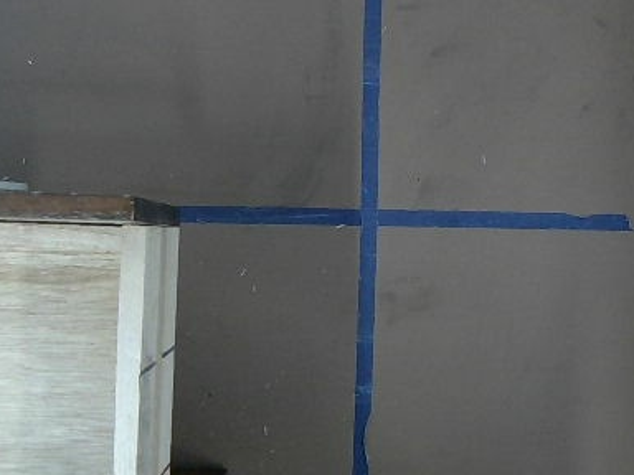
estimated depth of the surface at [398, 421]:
46cm
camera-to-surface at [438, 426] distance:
46cm
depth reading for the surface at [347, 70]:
44cm
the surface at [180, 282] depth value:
45cm
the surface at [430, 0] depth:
43cm
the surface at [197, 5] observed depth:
43cm
